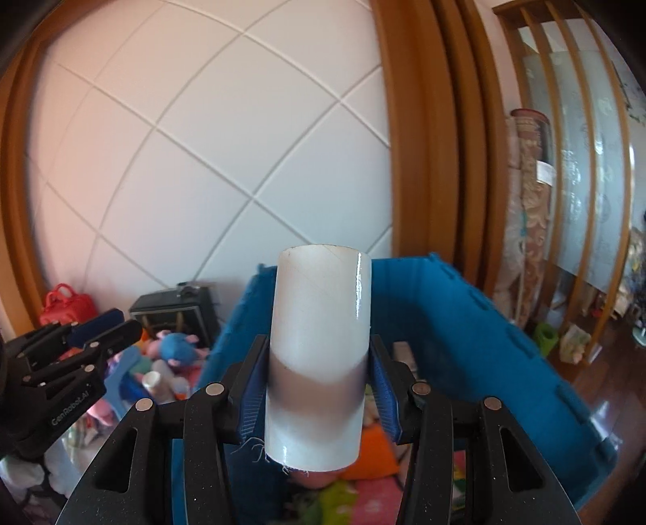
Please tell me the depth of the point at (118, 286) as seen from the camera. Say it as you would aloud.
sixty-nine centimetres
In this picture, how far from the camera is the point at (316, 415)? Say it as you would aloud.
nine centimetres
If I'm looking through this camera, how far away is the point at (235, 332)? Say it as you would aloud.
thirty-one centimetres
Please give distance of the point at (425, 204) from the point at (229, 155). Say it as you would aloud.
sixty-one centimetres
